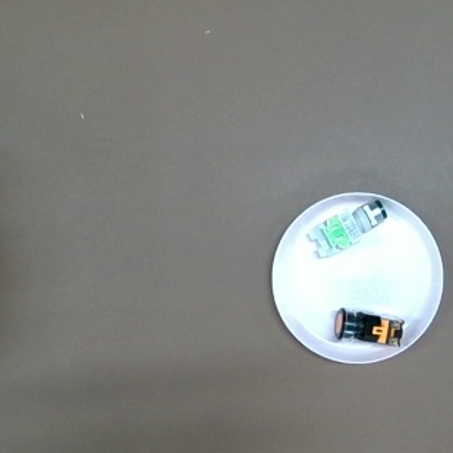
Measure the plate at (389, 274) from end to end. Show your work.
Physical size ~ 18.5 cm
Edges: (271, 277), (442, 277)
Size in pixels = 442 - 271 = 171 px
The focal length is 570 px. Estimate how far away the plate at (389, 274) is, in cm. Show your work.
Distance from the camera = focal length * physical size / size in pixels = 570 * 18.5 / 171 = 61.7 cm
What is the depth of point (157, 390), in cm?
63.2
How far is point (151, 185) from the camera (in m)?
0.630
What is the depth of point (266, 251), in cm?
63.0
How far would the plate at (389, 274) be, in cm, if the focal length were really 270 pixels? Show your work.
Distance from the camera = focal length * physical size / size in pixels = 270 * 18.5 / 171 = 29.2 cm
